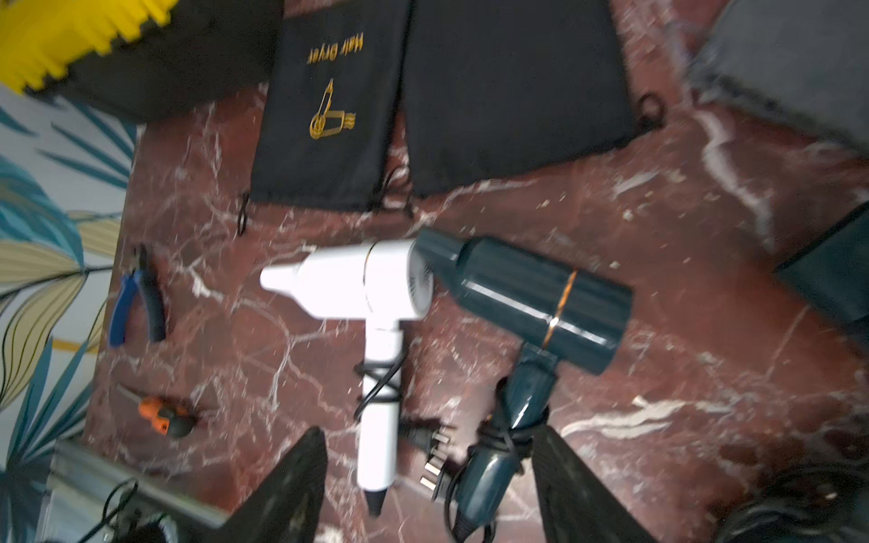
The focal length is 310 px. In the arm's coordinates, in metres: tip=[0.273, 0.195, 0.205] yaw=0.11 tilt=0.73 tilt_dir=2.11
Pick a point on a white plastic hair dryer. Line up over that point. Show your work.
White plastic hair dryer: pixel (357, 287)
Where the gripper would land: (504, 368)
Gap right in the picture ~ -0.113 m
Gap up in the picture ~ 0.064 m
Picture right, in the arm's axes = (cos(yaw), sin(yaw)) = (cos(0.11), sin(0.11)) = (0.994, 0.110)
Picture up, in the arm's axes = (-sin(yaw), cos(yaw)) = (-0.110, 0.994)
Move = gap right * picture right + gap up * picture up = -0.113 * (0.994, 0.110) + 0.064 * (-0.110, 0.994) = (-0.119, 0.051) m
New position = tip + move = (0.273, 0.195) + (-0.119, 0.051) = (0.154, 0.246) m
Length of the move = sqrt((-0.119)**2 + 0.051**2) = 0.129 m
Already lined up (within 0.02 m)? 0.129 >= 0.02, so no
